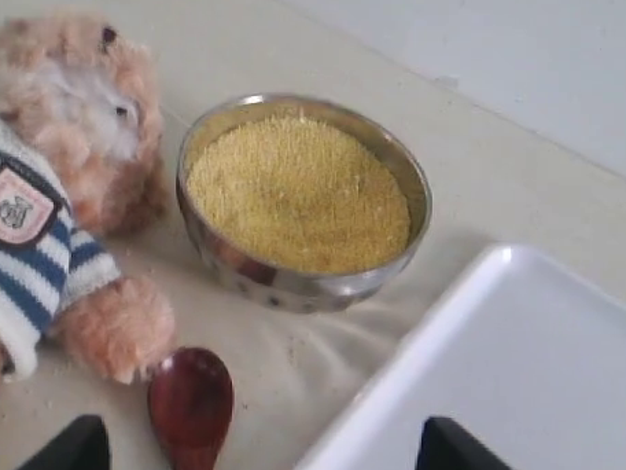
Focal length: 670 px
For the spoon at (192, 388) to get to the tray at (582, 395), it must be dragged across the image to the right.
To reach the tray at (582, 395), the metal bowl at (271, 285) would have to move horizontally in the image, toward the right.
The way the metal bowl at (271, 285) must go, vertically in the frame, to land at the tray at (582, 395) is down.
Considering only the image's vertical axis, the way the metal bowl at (271, 285) lies from the spoon at (192, 388) is up.
